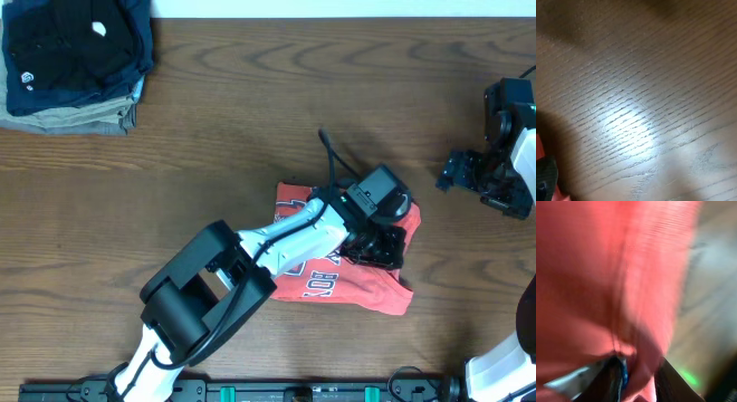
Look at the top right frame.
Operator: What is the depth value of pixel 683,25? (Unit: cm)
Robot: Approximately 14.6 cm
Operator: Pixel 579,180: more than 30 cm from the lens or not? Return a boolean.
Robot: False
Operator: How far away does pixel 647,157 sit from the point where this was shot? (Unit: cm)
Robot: Approximately 19.6 cm
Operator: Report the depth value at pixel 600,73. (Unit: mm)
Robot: Approximately 160 mm
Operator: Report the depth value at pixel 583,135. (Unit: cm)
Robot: Approximately 18.4 cm
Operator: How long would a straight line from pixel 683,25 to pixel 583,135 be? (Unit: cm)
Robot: Approximately 13.2 cm
